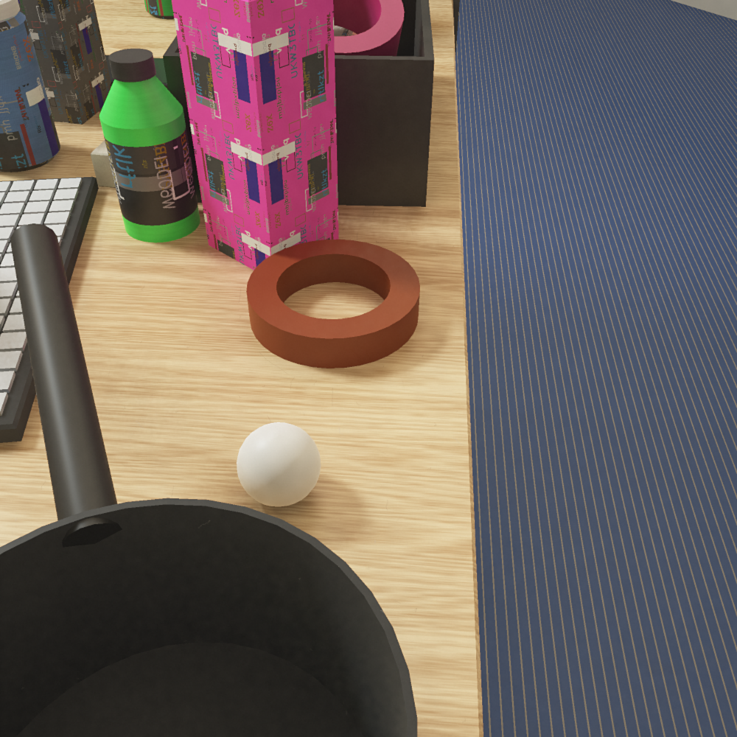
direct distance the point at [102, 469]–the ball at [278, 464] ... 3.9 inches.
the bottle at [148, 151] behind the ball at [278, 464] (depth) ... 6.9 inches.
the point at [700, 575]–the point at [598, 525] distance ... 7.3 inches.
